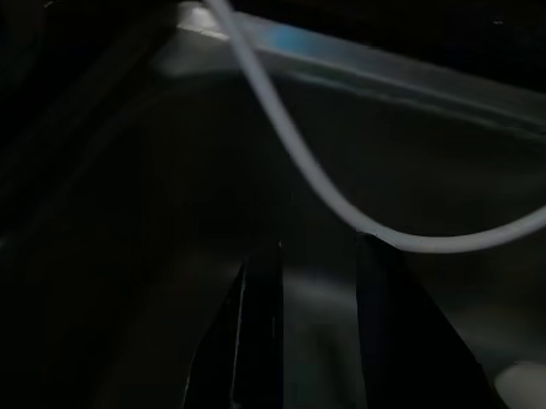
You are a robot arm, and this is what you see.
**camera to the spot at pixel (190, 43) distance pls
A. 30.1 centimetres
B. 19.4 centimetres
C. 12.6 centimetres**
A

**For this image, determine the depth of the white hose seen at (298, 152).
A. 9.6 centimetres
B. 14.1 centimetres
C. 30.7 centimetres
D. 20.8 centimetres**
C

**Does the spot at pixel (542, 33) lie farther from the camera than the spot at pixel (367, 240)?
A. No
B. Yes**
B

